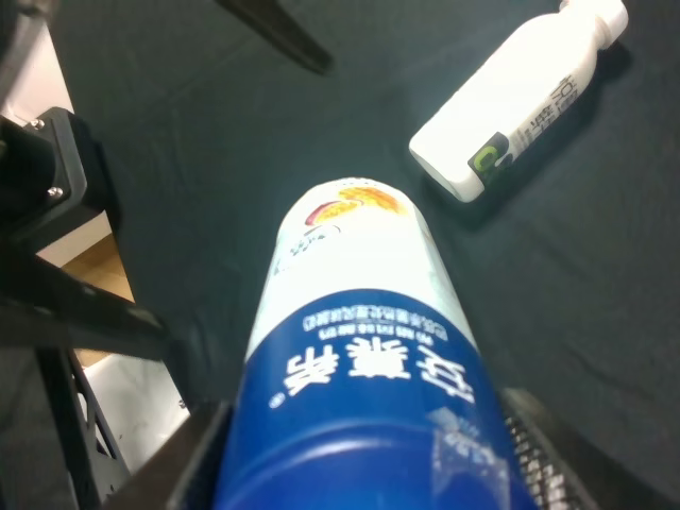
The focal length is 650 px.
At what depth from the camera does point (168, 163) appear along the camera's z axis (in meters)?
0.516

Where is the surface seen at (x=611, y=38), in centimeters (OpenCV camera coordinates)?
(16.1, -13.0, 39.1)

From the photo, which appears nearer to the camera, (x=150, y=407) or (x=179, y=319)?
(x=179, y=319)

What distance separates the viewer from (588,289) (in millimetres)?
392

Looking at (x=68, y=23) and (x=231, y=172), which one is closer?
(x=231, y=172)

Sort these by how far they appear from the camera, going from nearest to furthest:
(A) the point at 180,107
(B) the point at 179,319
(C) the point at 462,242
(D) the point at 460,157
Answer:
(D) the point at 460,157, (C) the point at 462,242, (B) the point at 179,319, (A) the point at 180,107

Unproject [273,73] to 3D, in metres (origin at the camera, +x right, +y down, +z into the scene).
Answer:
(-0.053, -0.140, 0.499)

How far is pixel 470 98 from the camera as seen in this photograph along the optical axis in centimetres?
38.5

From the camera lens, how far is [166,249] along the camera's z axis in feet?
1.631

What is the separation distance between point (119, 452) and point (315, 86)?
39.9 cm

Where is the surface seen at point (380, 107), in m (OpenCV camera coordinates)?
(0.027, -0.105, 0.461)

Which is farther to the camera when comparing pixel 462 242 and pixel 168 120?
pixel 168 120

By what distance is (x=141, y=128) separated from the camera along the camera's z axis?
533mm

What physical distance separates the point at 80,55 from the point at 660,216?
48.8 centimetres

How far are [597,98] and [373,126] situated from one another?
5.77 inches

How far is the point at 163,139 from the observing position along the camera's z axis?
522mm

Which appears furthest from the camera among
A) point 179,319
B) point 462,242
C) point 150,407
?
point 150,407

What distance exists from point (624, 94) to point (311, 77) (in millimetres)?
216

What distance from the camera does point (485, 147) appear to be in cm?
38.1

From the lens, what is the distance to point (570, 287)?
39.4cm

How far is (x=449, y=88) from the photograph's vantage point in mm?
444

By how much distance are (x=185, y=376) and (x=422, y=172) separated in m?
0.223

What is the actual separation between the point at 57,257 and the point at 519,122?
137.7 cm
